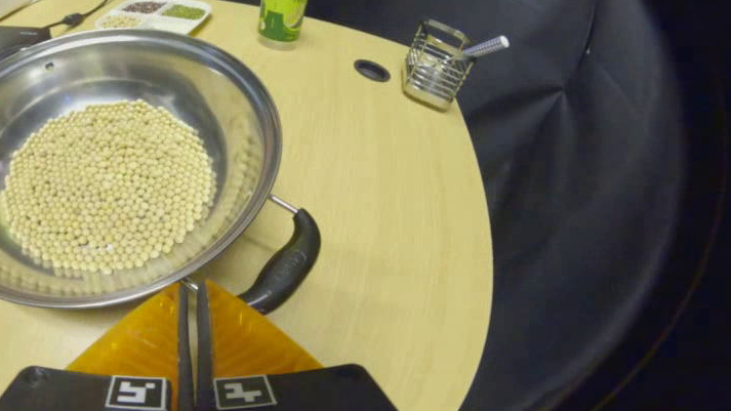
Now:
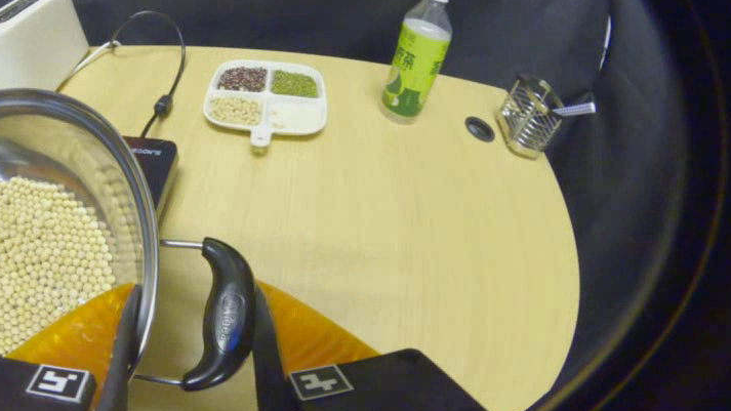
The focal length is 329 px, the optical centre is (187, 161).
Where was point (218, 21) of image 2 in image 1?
out of view
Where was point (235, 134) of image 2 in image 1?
hidden
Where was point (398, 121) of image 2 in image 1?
[272, 47]
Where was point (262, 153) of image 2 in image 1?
hidden
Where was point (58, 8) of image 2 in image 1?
out of view
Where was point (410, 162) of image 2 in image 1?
[259, 72]
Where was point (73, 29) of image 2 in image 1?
out of view
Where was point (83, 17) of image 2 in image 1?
out of view
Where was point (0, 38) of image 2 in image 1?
out of view
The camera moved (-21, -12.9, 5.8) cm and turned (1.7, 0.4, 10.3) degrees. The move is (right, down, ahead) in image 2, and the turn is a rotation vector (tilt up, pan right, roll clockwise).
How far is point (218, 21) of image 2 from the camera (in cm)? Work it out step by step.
Same point in image 1: out of view, so can't triangulate
Estimated depth ≈ 59.9 cm
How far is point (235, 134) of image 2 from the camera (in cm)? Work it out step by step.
Same point in image 1: hidden, so can't triangulate
Estimated depth ≈ 40.5 cm
